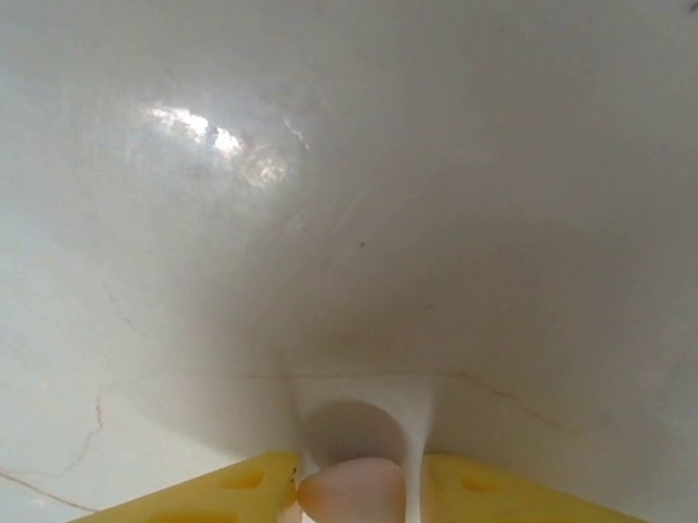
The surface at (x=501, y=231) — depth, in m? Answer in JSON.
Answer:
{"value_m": 0.068}
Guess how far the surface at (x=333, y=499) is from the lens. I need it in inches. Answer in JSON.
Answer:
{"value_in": 3.2}
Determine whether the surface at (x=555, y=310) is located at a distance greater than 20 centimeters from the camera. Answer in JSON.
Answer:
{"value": false}
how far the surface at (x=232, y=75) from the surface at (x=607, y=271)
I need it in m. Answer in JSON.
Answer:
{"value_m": 0.050}
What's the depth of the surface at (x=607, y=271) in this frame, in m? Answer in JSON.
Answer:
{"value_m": 0.068}
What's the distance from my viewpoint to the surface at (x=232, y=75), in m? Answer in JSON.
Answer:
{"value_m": 0.065}
